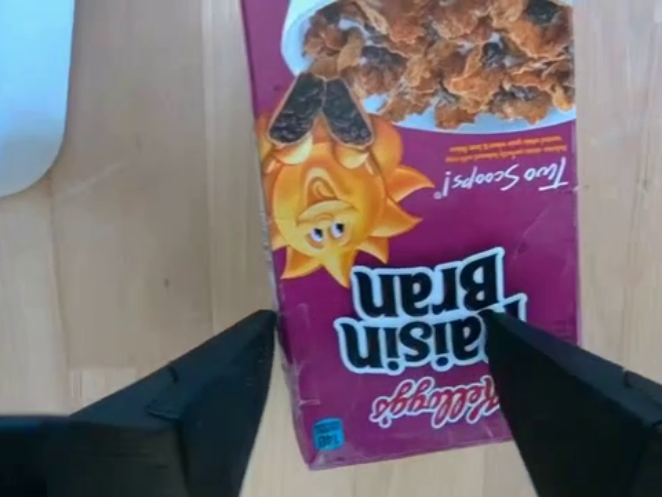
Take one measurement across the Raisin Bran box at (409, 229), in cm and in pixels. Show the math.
True size: about 6.9 cm
Opposite edges: (268, 235), (576, 224)
Size in pixels = sqrt((576 - 268)^2 + (235 - 224)^2) = 308 px
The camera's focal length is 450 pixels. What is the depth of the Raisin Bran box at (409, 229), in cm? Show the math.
Depth = focal length * true size / size in pixels = 450 * 6.9 / 308 = 10.1 cm
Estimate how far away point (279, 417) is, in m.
0.151
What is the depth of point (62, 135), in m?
0.132
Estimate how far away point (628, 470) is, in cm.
6.0
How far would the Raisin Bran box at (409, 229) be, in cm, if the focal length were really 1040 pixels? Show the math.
Depth = focal length * true size / size in pixels = 1040 * 6.9 / 308 = 23.3 cm
